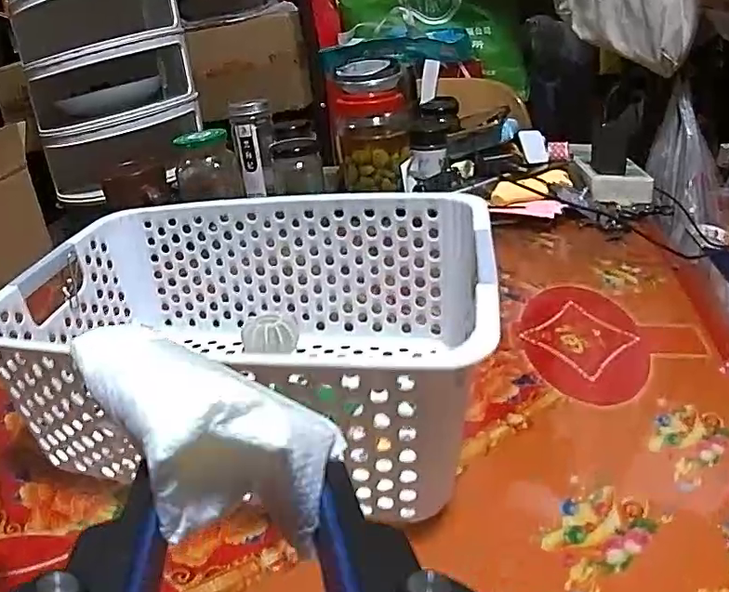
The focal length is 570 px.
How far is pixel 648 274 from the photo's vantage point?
1.784 ft

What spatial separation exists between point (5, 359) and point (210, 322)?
0.692 feet

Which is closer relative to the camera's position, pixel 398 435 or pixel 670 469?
pixel 398 435

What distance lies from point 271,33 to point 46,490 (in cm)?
95.8

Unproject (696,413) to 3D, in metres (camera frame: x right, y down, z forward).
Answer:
(0.247, 0.078, 0.359)

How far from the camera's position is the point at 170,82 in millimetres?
712

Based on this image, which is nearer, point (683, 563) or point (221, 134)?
point (683, 563)

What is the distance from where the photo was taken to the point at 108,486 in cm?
33.5

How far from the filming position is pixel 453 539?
11.45 inches

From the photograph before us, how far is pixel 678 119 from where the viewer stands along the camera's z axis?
801 mm

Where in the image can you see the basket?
(479, 284)

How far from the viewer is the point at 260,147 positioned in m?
0.742

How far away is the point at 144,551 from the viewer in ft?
0.257

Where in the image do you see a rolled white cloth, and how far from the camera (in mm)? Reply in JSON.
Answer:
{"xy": [207, 416], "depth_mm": 101}

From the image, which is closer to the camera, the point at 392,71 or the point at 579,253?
the point at 579,253

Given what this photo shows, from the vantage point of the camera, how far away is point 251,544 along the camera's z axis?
29.4cm

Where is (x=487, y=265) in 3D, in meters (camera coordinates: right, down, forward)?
(0.065, -0.016, 0.294)

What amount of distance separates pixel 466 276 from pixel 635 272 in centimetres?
26.1

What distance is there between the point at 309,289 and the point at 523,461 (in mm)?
212
